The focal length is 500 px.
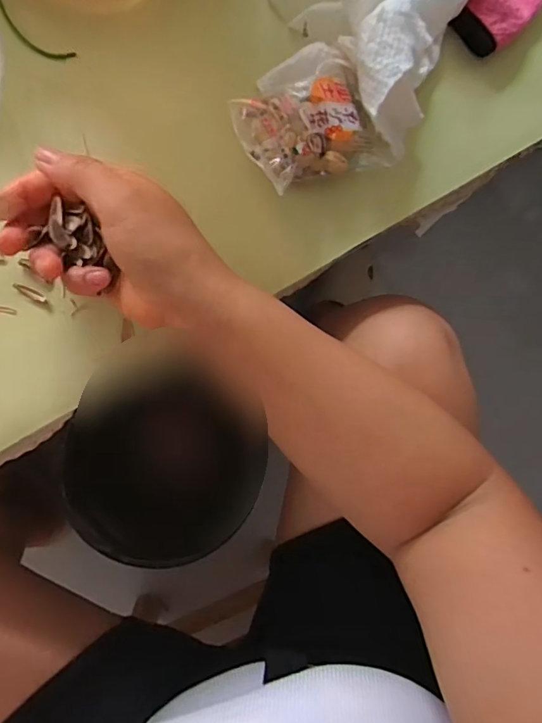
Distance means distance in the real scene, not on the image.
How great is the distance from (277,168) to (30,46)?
18.0 centimetres

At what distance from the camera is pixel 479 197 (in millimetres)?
1496

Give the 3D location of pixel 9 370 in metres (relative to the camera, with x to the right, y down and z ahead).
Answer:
(-0.171, 0.006, 0.327)

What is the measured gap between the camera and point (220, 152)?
351 millimetres

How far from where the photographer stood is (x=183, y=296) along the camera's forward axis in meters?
0.263

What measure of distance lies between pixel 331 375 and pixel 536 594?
149 mm

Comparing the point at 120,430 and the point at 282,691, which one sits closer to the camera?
the point at 282,691

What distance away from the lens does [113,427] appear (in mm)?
562

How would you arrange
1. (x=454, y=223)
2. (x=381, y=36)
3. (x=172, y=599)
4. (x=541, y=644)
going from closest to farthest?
(x=541, y=644)
(x=381, y=36)
(x=172, y=599)
(x=454, y=223)

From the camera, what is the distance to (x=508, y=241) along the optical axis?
1.381m

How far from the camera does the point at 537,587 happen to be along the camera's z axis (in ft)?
0.821

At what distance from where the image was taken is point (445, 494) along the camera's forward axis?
0.288m

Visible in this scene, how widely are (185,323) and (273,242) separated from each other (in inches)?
4.52

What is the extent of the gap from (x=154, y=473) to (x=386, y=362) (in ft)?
1.078

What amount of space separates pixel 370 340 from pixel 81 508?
0.386m

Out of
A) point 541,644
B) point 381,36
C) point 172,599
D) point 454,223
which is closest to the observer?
point 541,644

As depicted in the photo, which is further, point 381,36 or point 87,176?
point 381,36

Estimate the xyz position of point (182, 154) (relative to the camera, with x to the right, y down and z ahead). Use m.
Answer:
(-0.062, -0.145, 0.349)

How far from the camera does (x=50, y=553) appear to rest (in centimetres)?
77.3

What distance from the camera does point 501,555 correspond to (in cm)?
26.9

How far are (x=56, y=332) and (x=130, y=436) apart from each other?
25.9cm

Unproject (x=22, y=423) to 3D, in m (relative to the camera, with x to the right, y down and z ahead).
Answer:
(-0.164, 0.041, 0.331)

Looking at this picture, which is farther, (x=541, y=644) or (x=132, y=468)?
(x=132, y=468)
